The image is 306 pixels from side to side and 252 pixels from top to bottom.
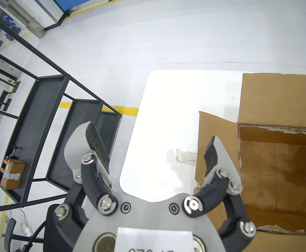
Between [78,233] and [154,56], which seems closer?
[78,233]

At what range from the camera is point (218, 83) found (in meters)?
0.48

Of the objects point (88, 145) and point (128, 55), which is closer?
point (88, 145)

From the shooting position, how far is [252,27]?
115.0 cm

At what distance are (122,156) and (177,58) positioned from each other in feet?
4.10

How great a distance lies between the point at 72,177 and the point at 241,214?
1.09m

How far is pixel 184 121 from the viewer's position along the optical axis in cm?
47.2

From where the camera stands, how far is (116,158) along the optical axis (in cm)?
116.8

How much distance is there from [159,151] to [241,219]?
0.40m

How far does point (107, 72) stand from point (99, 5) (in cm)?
195.8

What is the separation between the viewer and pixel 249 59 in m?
1.07

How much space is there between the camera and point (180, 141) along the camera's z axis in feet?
1.49

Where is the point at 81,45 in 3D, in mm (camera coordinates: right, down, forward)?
(-1176, -1448, 1910)

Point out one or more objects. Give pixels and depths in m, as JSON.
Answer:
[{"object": "black metal rack", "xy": [36, 119], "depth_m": 0.675}]

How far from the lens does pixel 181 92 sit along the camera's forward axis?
512 millimetres

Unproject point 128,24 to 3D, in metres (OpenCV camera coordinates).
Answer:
(-0.317, -1.626, 1.722)

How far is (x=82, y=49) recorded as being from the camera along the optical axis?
1866 millimetres
